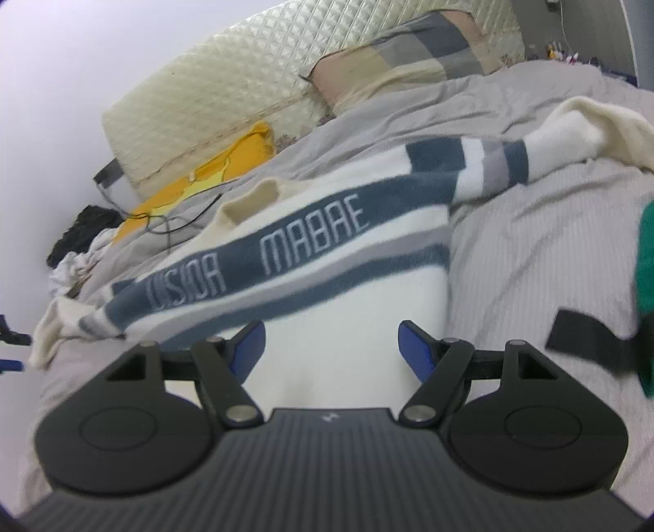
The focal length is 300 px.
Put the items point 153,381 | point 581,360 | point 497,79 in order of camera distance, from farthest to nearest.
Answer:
1. point 497,79
2. point 581,360
3. point 153,381

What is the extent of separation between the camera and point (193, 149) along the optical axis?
1010 millimetres

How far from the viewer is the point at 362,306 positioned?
25.3cm

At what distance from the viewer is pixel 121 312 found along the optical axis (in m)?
0.402

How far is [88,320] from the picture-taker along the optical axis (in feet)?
1.370

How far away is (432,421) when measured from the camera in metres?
0.054

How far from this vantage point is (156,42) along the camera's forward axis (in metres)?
0.826

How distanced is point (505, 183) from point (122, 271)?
83.2 centimetres

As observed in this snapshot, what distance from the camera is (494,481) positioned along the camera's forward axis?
0.115 feet

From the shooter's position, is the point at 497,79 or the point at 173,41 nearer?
the point at 497,79

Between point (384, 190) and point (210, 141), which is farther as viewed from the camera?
point (210, 141)

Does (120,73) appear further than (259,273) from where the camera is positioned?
Yes

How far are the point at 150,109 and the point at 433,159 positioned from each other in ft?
3.523

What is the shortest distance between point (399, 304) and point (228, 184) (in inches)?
24.35

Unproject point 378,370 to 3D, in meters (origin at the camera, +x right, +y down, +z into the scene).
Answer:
(0.031, 0.080, 0.197)

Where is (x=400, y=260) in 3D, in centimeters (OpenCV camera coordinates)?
(6.2, 0.4, 27.5)

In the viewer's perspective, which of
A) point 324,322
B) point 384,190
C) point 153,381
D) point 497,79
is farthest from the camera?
point 497,79

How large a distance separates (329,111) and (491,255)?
939 mm

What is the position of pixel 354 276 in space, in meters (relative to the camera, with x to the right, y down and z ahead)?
(0.020, 0.020, 0.284)

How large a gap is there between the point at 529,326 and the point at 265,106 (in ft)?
3.490

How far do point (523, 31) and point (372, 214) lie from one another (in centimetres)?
132.5

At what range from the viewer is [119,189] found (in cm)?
109.4

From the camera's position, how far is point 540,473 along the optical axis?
0.033 m
